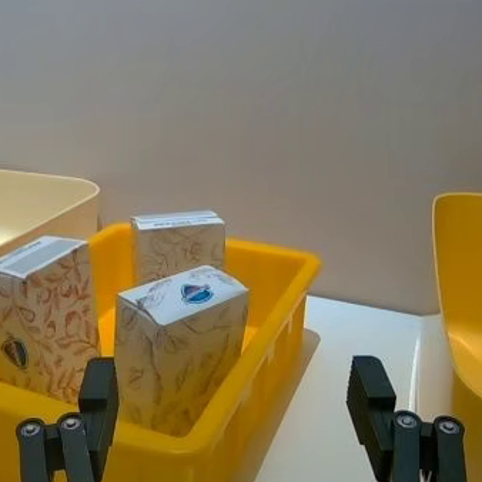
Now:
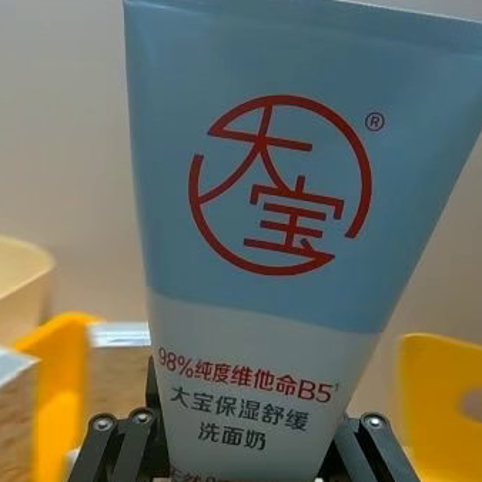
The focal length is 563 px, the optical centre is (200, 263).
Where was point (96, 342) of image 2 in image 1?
[140, 228]
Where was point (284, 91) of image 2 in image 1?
moved
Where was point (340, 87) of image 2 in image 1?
moved
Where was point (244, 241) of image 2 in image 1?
moved
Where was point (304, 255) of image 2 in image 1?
moved
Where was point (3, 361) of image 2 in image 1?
[57, 244]
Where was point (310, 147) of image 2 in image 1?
moved
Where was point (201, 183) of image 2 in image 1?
moved
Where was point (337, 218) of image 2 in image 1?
moved
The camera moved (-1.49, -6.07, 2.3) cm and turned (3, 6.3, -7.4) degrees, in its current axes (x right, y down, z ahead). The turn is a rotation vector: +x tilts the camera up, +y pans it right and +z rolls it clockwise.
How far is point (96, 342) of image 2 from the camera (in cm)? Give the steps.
Match in image 1: (140, 228)
Lens distortion: small
Without the rotation = (140, 228) rotated by (-3, -6.3, 7.4) degrees = (80, 246)
Parallax in y = 246 − 342 = -96 px
Pixels from centre = 246 − 263 = -17 px
Depth = (focal length × move down − pixels from centre × move ahead) / parallax = (563 × (-6.07) − (-17) × 2.3) / (-96) = (-3417.41 − (-39.1)) / (-96) = -3378.31 / (-96) = 35.2 cm
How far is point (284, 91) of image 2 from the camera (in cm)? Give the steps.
Match in image 1: it moved, so can't triangulate
Depth by eye ≈ 8.7 cm
